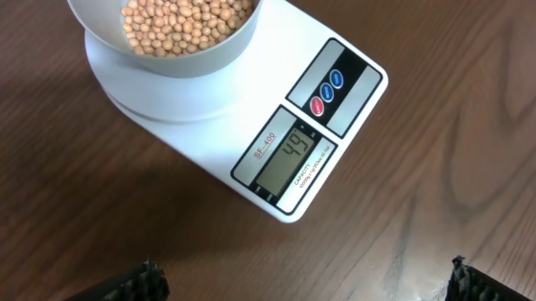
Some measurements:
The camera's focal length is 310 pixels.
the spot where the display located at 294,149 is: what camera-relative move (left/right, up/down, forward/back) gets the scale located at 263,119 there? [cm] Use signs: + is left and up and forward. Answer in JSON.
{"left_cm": -2.4, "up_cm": -2.2, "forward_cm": 0.2}
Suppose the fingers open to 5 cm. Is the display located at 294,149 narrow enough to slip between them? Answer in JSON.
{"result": true}
